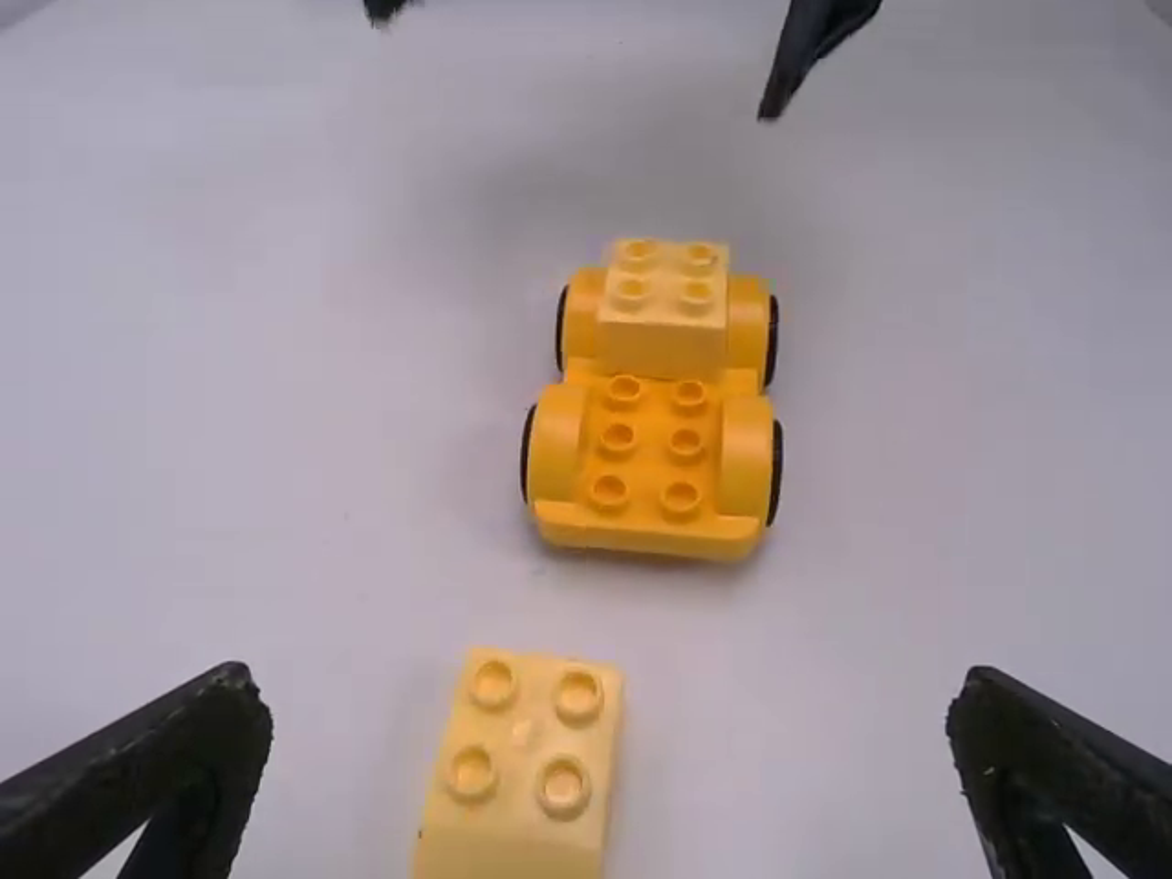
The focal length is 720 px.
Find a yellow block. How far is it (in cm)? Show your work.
Pixel: (519, 795)
Edges: (438, 762), (612, 783)
Size in the image = √((612 − 438)² + (783 − 762)²) = 175 px
True size ≈ 3.1 cm
Distance = focal length × true size ÷ size in the image = 720 × 3.1 ÷ 175 = 12.8 cm
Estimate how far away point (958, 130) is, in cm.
31.3
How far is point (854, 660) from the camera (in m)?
0.16
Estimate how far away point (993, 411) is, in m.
0.21
